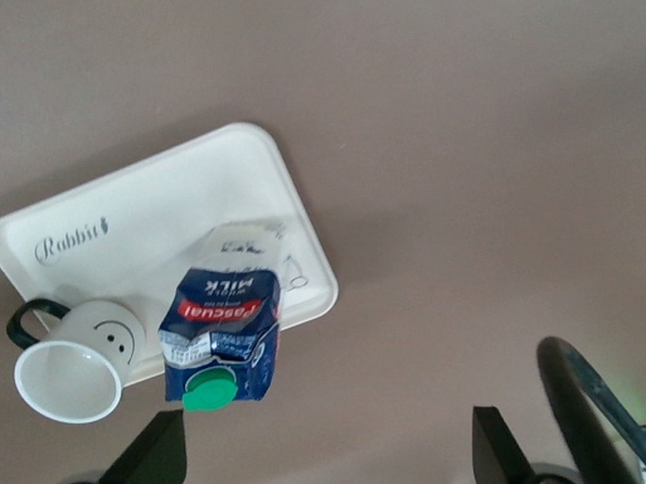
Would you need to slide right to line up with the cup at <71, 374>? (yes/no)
No

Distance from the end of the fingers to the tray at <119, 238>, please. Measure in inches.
15.9

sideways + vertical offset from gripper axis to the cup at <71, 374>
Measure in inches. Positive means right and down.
(-11.1, 4.6)

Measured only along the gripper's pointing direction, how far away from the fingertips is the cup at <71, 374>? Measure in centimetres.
32.0

